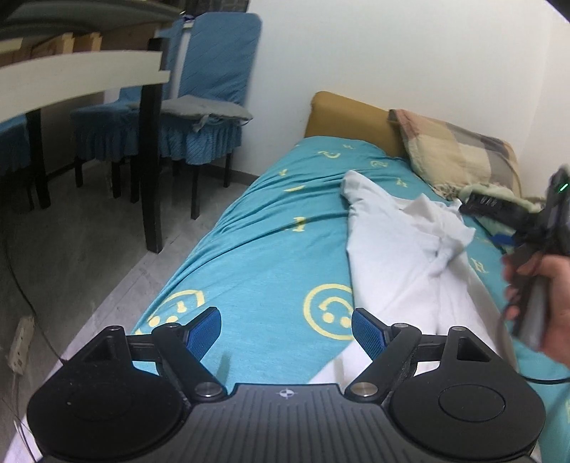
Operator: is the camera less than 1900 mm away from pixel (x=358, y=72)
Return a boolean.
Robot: true
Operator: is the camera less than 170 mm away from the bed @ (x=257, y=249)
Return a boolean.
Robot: false
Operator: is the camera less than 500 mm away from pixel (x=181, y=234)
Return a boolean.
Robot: false
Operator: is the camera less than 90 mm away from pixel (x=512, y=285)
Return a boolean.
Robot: false
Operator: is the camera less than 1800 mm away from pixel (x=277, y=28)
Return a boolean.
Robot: true
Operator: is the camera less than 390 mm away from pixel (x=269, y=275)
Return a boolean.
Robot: true
